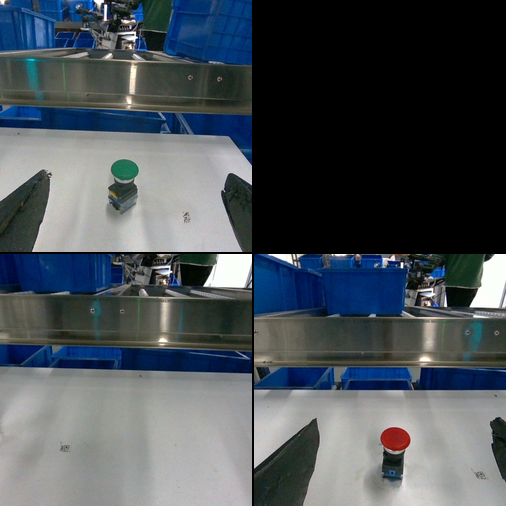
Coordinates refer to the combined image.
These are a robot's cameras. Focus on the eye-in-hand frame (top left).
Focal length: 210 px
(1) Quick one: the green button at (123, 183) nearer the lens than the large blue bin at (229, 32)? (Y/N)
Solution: Y
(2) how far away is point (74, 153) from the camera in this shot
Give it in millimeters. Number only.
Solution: 430
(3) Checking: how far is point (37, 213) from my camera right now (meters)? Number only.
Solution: 0.086
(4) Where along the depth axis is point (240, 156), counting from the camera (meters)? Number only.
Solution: 0.457
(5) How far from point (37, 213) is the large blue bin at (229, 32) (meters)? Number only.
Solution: 0.520
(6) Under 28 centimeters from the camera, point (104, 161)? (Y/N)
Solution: N
